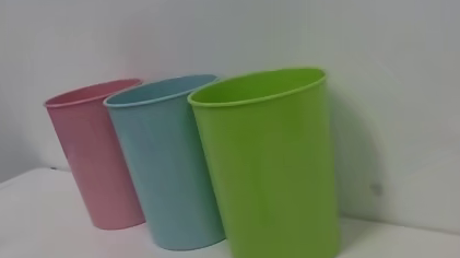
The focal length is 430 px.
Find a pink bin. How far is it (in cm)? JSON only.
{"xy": [82, 124], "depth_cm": 64.7}
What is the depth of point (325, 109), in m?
0.474
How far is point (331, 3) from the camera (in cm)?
50.4
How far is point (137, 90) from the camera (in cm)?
66.0
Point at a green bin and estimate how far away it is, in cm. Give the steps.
Position in the image: (269, 155)
Endpoints: (212, 181), (332, 167)
Size in pixels = √((332 − 212)² + (181 − 167)²) = 121 px
Real size ≈ 14.1 cm
Distance = focal length × real size / size in pixels = 430 × 14.1 / 121 = 50.1 cm
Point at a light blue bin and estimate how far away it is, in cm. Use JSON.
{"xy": [158, 137], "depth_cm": 55.0}
